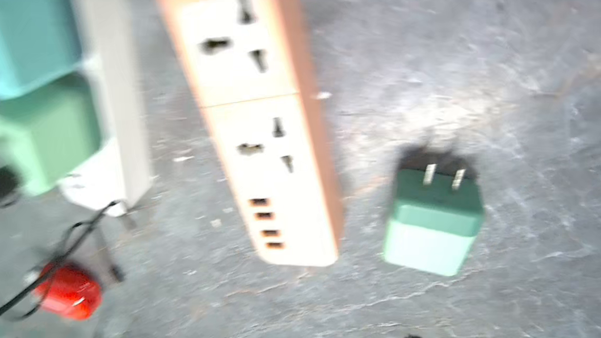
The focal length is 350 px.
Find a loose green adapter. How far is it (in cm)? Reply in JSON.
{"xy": [432, 218], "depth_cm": 17.7}
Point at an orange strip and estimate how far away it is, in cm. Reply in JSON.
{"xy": [253, 103], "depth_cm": 16.9}
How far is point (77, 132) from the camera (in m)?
0.185
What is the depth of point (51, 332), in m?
0.535
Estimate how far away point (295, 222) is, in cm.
20.3
